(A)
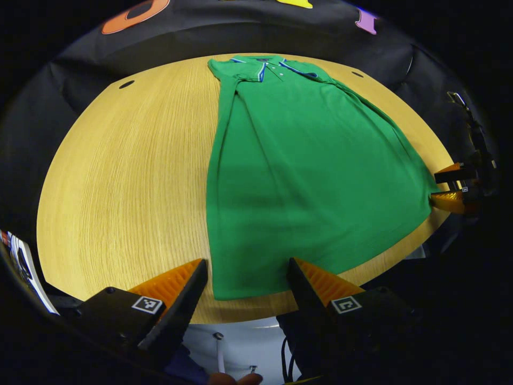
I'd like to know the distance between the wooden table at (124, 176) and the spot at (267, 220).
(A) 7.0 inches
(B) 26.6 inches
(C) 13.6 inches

(A) 7.0 inches

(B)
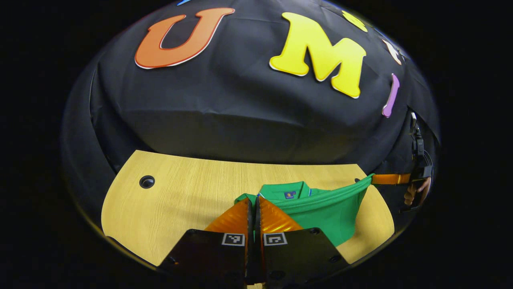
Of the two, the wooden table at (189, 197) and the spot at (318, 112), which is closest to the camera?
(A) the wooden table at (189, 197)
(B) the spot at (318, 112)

(A) the wooden table at (189, 197)

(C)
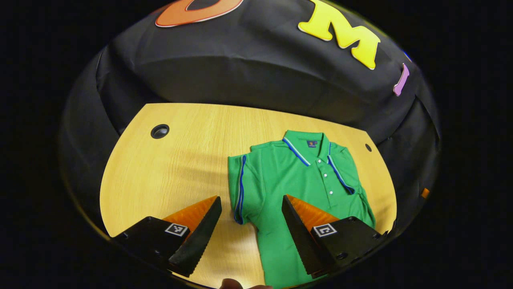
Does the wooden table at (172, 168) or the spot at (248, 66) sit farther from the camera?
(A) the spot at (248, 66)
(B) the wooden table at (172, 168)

(A) the spot at (248, 66)

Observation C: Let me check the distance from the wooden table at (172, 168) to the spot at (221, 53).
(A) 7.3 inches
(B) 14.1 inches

(B) 14.1 inches

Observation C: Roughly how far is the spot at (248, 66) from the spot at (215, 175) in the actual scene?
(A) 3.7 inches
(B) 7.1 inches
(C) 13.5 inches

(C) 13.5 inches

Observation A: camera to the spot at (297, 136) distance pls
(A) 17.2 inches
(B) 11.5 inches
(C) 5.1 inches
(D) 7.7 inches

(D) 7.7 inches

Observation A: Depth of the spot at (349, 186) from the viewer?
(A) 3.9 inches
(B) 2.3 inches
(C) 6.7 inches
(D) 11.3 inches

(C) 6.7 inches

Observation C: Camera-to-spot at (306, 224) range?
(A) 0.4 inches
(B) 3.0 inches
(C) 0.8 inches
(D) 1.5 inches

(B) 3.0 inches

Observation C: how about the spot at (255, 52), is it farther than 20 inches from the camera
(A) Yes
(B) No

(B) No

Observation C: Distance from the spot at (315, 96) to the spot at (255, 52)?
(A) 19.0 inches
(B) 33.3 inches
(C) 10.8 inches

(C) 10.8 inches

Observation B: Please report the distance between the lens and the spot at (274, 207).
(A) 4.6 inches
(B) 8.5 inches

(A) 4.6 inches

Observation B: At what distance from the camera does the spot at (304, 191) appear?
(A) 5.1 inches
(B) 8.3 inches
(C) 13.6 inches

(C) 13.6 inches

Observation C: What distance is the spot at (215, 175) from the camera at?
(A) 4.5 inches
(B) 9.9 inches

(B) 9.9 inches

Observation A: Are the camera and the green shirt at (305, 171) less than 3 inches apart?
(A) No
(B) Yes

(A) No

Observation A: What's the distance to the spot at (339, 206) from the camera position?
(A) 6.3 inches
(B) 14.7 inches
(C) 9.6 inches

(A) 6.3 inches

